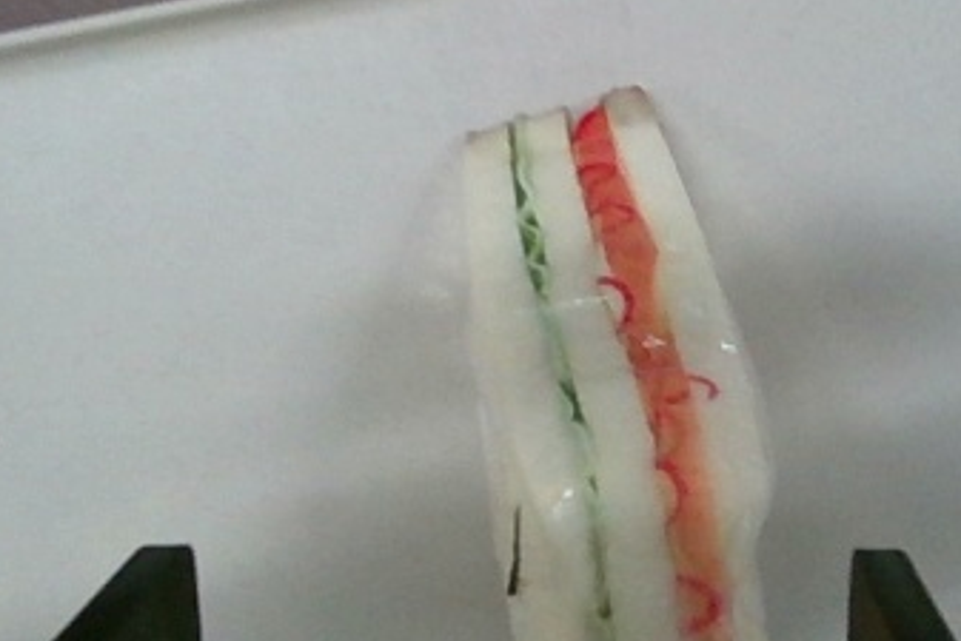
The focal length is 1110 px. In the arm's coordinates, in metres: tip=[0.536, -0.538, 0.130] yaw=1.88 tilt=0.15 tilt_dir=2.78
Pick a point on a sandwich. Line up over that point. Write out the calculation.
Sandwich: at (614, 440)
Going straight down, the gripper lands at: (526, 470)
Error right in the image ≈ 0.018 m
Error up in the image ≈ 0.006 m
Image right, in the arm's axes = (cos(yaw), sin(yaw)) = (cos(1.88), sin(1.88)) = (-0.304, 0.953)
Image up, in the arm's axes = (-sin(yaw), cos(yaw)) = (-0.953, -0.304)
Move = error right * image right + error up * image up = 0.018 * (-0.304, 0.953) + 0.006 * (-0.953, -0.304) = (-0.011, 0.015) m
Target = tip + move = (0.536, -0.538) + (-0.011, 0.015) = (0.525, -0.523) m
Distance to move = sqrt((-0.011)^2 + 0.015^2) = 0.019 m
Lined up already (within 0.02 m)? 0.019 < 0.02, so yes
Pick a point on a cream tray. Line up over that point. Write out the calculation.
Cream tray: at (124, 254)
Going straight down, the gripper lands at: (526, 470)
Error right in the image ≈ -0.096 m
Error up in the image ≈ 0.038 m
Image right, in the arm's axes = (cos(yaw), sin(yaw)) = (cos(1.88), sin(1.88)) = (-0.304, 0.953)
Image up, in the arm's axes = (-sin(yaw), cos(yaw)) = (-0.953, -0.304)
Move = error right * image right + error up * image up = -0.096 * (-0.304, 0.953) + 0.038 * (-0.953, -0.304) = (-0.007, -0.103) m
Target = tip + move = (0.536, -0.538) + (-0.007, -0.103) = (0.529, -0.641) m
Distance to move = sqrt((-0.007)^2 + (-0.103)^2) = 0.103 m
Lined up already (within 0.02 m)? 0.103 >= 0.02, so no
